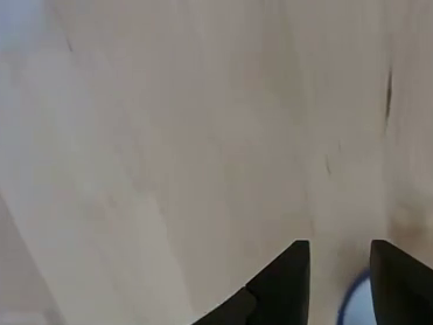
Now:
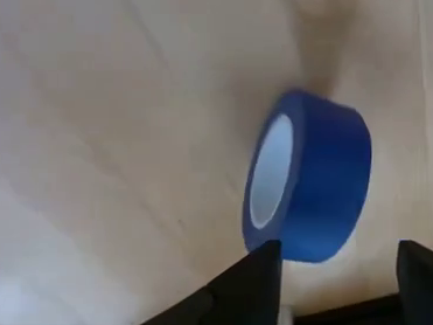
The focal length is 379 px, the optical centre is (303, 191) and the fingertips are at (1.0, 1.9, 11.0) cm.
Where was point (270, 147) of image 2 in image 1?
[356, 308]
